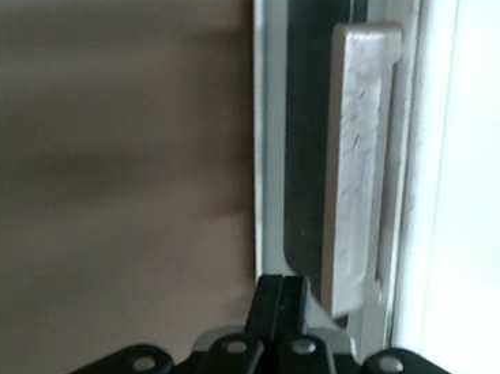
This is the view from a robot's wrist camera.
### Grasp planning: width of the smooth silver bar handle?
2.5 centimetres

